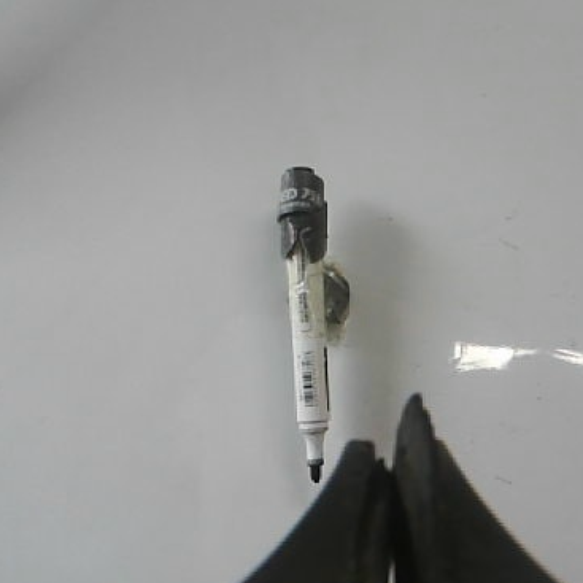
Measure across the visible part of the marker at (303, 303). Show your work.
True size ≈ 12.1 cm
Opposite edges: (301, 167), (306, 447)
Size in the image = √((306 - 301)² + (447 - 167)²) = 280 px
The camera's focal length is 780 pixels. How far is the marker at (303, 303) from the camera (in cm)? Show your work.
Depth = focal length · true size / size in the image = 780 · 12.1 / 280 = 33.7 cm
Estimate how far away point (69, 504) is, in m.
0.35
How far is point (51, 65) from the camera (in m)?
0.38
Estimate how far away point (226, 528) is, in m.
0.35
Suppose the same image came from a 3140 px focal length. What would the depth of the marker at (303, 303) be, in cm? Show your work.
Depth = focal length · true size / size in the image = 3140 · 12.1 / 280 = 135.7 cm
